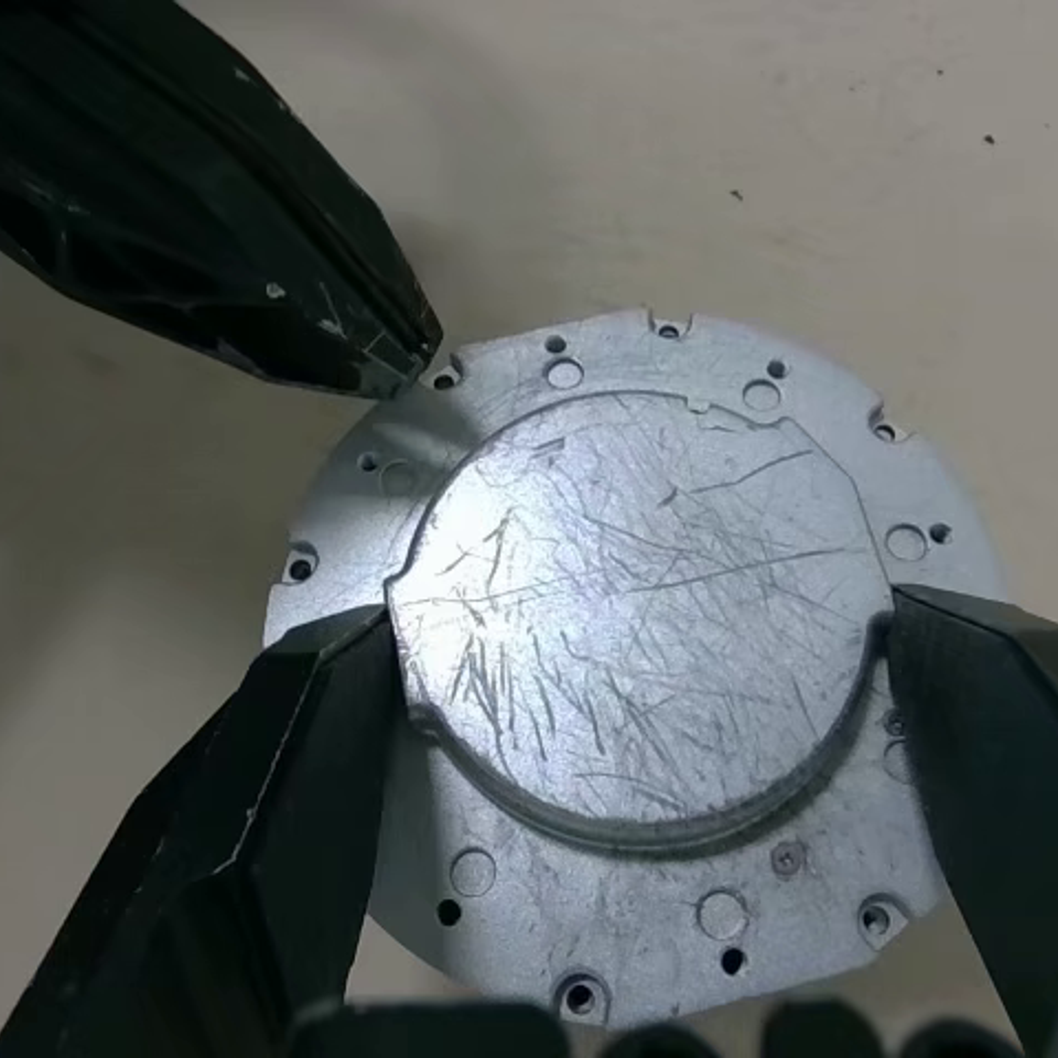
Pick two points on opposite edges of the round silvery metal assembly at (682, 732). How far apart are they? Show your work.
Physical span ≈ 8.0 cm
Edge pixels: (528, 336), (782, 987)
Span in pixels = sqrt((782 - 528)^2 + (987 - 336)^2) = 699 px
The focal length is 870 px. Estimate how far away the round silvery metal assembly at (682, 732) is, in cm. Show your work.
Distance = focal length * physical span / span in pixels = 870 * 8.0 / 699 = 10.0 cm
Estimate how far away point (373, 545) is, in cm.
10.5
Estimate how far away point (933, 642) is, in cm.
9.0
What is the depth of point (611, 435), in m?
0.105
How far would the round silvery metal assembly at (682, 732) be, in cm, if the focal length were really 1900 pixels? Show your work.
Distance = focal length * physical span / span in pixels = 1900 * 8.0 / 699 = 21.7 cm
